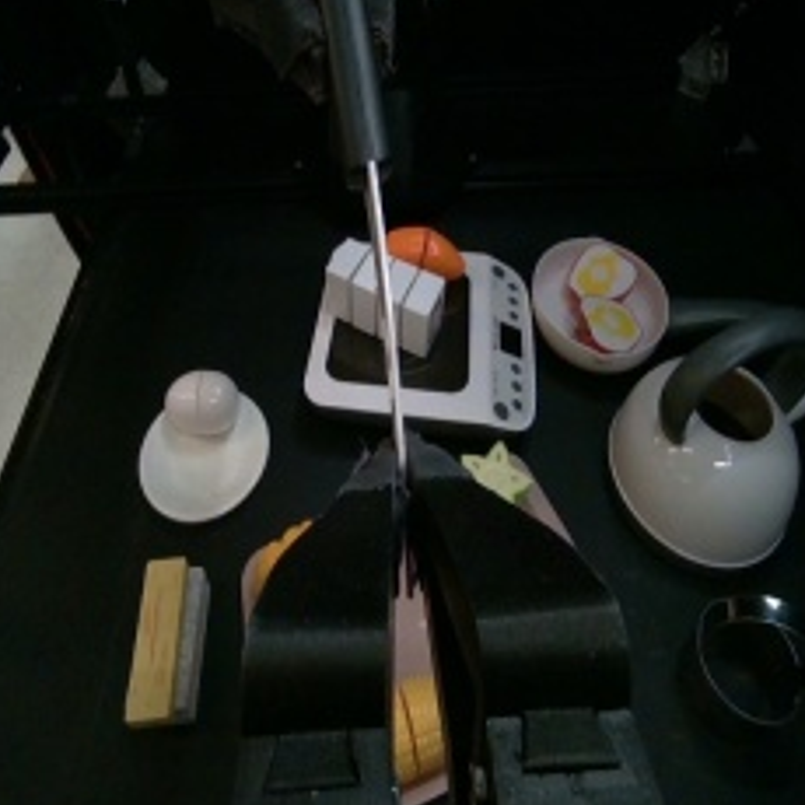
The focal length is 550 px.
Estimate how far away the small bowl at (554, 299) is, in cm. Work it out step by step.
Actual span ≈ 12.8 cm
Edge pixels: (533, 306), (666, 306)
Span in the image = 666 - 533 = 133 px
Distance = focal length × actual span / span in the image = 550 × 12.8 / 133 = 52.9 cm
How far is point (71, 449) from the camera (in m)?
0.465
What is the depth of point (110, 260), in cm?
60.7
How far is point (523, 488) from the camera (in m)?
0.417
